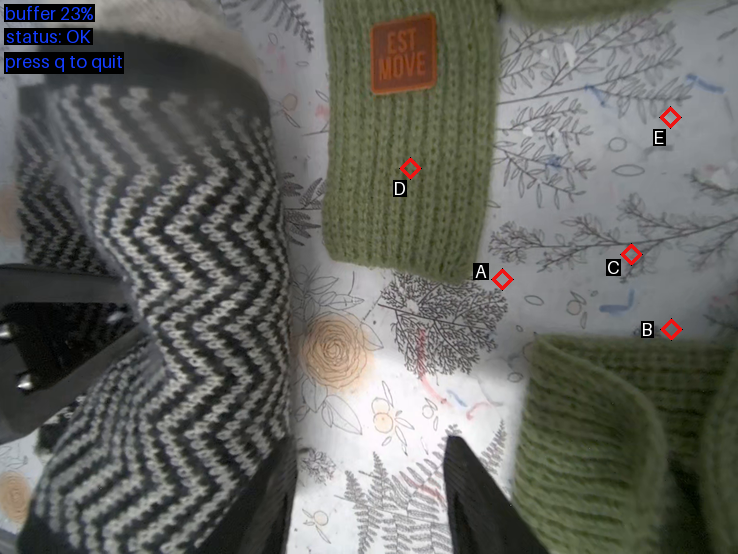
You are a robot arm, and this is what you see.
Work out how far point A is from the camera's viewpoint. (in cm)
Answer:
14.7 cm.
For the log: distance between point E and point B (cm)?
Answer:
8.2 cm.
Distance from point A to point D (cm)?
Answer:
6.6 cm.
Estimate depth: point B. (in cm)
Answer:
13.1 cm.
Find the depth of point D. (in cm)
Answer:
15.3 cm.
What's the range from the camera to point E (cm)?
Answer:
12.7 cm.
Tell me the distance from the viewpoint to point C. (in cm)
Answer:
13.3 cm.
